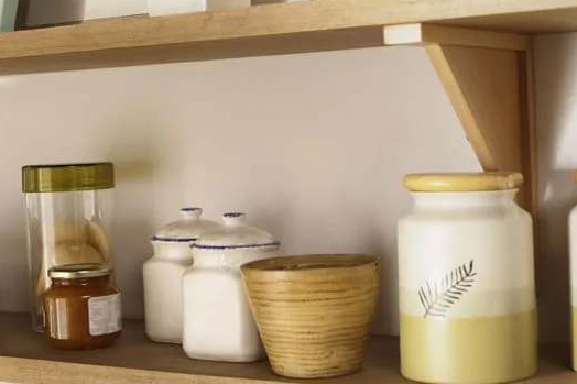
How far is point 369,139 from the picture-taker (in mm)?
1413

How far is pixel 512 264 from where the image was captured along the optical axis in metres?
1.14

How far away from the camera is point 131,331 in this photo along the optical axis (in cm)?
155

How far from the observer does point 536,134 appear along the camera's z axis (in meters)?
1.30

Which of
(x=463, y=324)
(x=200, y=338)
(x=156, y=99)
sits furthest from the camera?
(x=156, y=99)

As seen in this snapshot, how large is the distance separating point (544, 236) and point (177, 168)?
0.50m

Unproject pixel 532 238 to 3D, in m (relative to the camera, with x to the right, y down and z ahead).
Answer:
(0.24, 0.05, 1.22)

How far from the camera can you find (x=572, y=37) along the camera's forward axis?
1271 millimetres

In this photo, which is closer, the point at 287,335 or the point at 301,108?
the point at 287,335

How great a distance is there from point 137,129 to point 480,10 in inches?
26.6

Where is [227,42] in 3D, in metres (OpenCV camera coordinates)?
(-0.06, -0.15, 1.26)

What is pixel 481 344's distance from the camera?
1.12 m

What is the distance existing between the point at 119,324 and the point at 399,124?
0.40 meters

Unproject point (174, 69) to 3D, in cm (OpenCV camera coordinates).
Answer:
(-15, -16, 157)

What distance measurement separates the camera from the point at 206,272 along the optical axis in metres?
1.33

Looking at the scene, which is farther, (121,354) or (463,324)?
(121,354)

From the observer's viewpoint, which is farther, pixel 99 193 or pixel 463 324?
pixel 99 193

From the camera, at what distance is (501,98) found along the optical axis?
1.25m

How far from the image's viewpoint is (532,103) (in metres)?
1.29

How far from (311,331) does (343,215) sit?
0.26m

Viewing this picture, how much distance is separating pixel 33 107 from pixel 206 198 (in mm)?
322

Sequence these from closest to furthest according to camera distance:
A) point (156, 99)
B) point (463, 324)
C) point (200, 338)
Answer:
1. point (463, 324)
2. point (200, 338)
3. point (156, 99)
